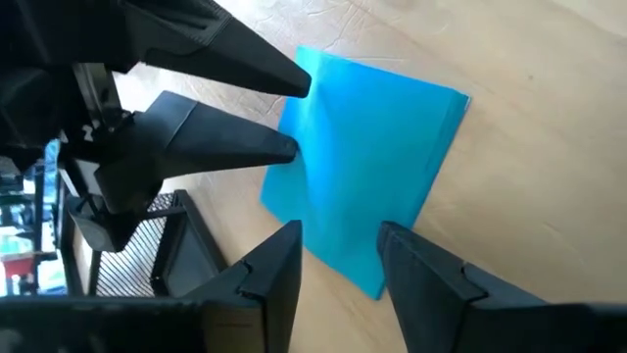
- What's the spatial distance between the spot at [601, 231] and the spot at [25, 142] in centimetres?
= 18.5
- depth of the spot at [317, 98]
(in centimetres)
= 13.5
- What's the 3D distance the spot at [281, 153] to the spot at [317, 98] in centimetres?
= 2.8
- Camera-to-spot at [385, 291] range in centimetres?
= 12.2
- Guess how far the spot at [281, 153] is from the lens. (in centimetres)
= 14.0
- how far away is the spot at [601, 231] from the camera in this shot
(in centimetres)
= 7.8
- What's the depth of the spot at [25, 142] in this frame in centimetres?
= 11.7
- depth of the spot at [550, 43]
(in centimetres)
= 8.3
